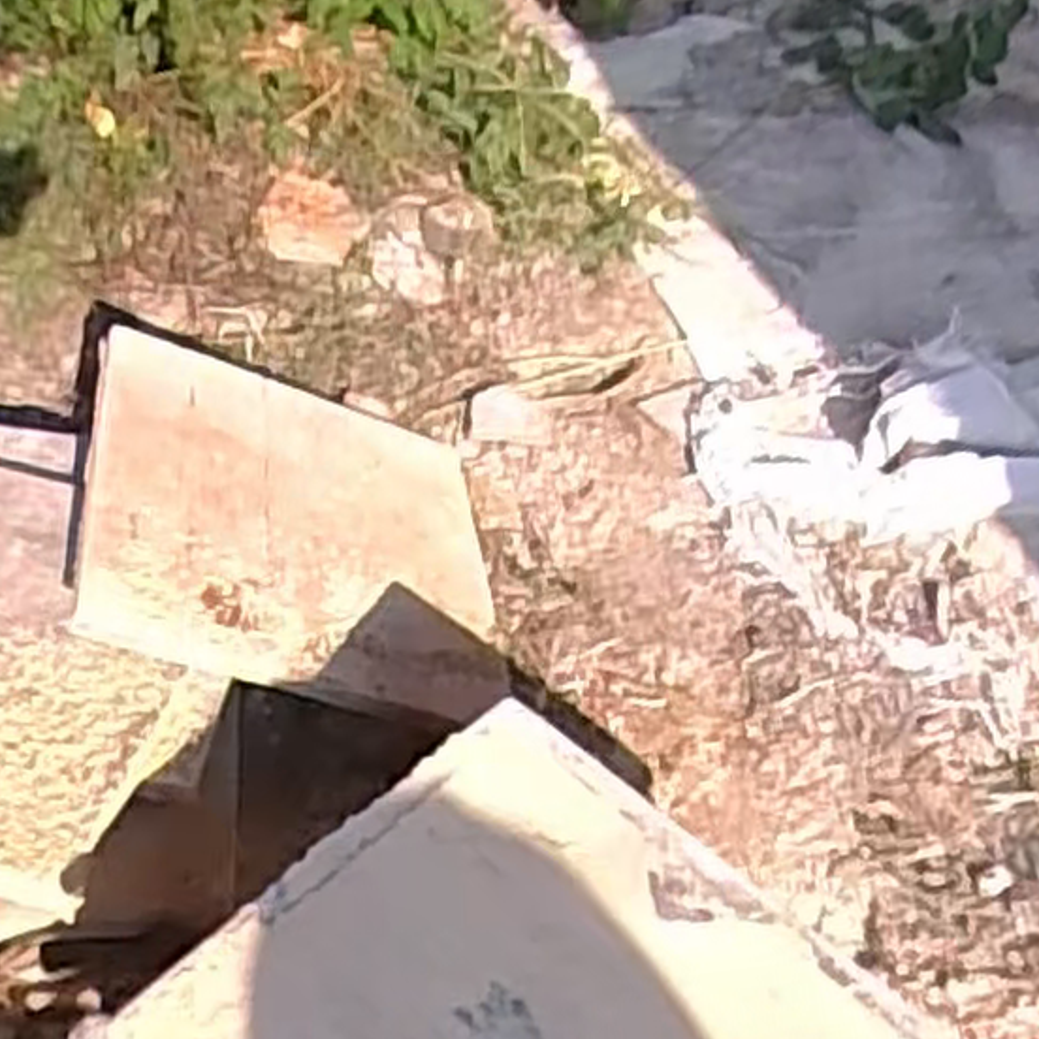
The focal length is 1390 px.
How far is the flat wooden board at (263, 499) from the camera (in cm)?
81.4
